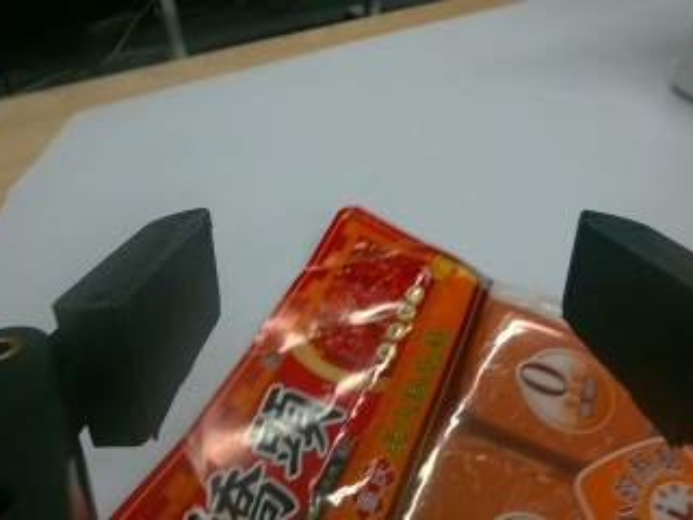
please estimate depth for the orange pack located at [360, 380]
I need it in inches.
7.7
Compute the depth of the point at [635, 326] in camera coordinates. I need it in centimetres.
8.1
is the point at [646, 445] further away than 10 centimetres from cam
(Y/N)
Y
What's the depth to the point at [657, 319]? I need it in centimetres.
7.7
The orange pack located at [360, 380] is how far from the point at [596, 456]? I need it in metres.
0.092
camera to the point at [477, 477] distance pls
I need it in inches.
6.4
